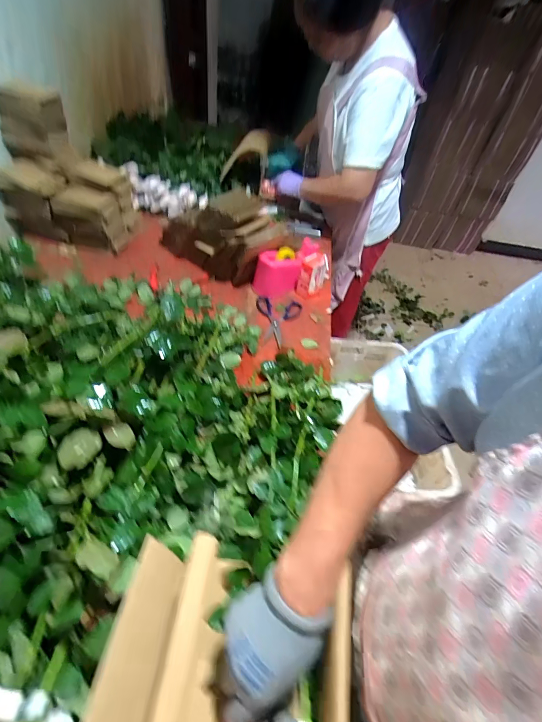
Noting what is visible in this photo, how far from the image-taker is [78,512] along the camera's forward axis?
488 millimetres

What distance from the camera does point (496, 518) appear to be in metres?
0.231

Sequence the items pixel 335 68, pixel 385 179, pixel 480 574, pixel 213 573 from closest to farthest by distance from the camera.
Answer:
pixel 480 574, pixel 213 573, pixel 335 68, pixel 385 179

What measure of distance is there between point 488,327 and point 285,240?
0.790 m

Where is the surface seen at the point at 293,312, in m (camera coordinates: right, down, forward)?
(0.060, -0.130, 0.964)

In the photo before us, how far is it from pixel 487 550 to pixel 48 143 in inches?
48.27

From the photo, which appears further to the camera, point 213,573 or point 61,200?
point 61,200

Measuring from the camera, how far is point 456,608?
0.795 feet

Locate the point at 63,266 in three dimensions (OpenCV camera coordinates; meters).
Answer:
(-0.611, -0.281, 1.078)

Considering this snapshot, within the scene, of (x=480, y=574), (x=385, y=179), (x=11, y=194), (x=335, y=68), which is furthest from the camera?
(x=385, y=179)

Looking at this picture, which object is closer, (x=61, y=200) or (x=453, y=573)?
(x=453, y=573)

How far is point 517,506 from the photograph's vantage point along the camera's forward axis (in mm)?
218

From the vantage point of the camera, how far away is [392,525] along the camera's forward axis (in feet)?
1.631

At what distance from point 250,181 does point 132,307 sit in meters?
0.805

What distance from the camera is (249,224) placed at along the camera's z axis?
0.919 meters

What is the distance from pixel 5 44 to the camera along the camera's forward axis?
0.900 meters

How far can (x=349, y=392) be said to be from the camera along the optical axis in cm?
171.5

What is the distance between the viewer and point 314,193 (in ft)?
3.739

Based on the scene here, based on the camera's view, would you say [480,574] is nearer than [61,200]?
Yes

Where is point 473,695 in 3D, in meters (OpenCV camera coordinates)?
(0.121, 0.200, 0.219)

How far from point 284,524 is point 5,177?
1.063 meters

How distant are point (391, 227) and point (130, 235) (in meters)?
0.905

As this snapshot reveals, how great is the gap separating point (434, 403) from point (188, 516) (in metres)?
0.421
